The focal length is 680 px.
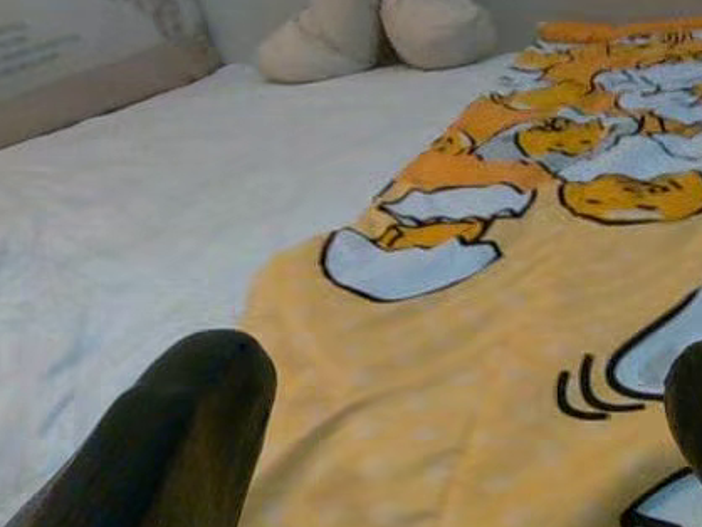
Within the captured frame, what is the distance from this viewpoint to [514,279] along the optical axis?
0.451 m

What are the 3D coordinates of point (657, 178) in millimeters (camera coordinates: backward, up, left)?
(-582, 76, -271)

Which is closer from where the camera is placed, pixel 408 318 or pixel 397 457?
pixel 397 457

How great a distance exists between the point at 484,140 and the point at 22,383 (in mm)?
524

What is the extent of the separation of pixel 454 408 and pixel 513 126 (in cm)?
54.7

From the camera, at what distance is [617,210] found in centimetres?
53.0

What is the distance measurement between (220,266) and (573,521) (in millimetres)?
420

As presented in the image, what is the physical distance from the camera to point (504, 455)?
0.988 feet

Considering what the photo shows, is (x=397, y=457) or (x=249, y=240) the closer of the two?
(x=397, y=457)

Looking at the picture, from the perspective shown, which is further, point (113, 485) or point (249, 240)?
point (249, 240)

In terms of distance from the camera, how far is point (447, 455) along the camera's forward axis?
12.19 inches

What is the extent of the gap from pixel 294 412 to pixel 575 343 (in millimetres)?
158

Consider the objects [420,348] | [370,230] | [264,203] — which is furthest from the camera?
[264,203]

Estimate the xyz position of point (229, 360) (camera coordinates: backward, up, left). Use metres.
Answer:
(-0.091, -0.013, 0.016)

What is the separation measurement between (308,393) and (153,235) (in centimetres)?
40.7

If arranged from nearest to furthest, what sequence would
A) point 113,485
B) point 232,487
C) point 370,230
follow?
point 113,485 → point 232,487 → point 370,230

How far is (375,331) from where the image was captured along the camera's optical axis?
1.346 ft

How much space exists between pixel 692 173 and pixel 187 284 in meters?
0.452

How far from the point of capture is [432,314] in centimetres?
42.5

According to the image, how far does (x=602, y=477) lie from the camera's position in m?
0.277

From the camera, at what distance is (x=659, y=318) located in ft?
1.213

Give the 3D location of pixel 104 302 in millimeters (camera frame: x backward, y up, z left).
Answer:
(-593, -34, 204)

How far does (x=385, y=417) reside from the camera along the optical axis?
0.340 meters
